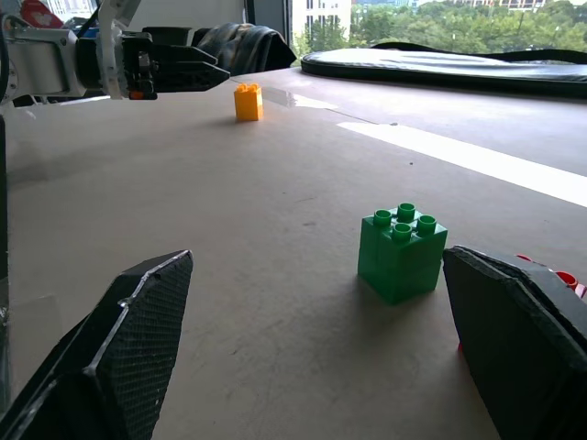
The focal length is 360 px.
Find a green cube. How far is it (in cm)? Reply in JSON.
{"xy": [403, 252], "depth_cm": 17.4}
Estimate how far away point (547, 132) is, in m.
0.40
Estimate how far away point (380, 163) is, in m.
0.34
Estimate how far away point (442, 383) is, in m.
0.15
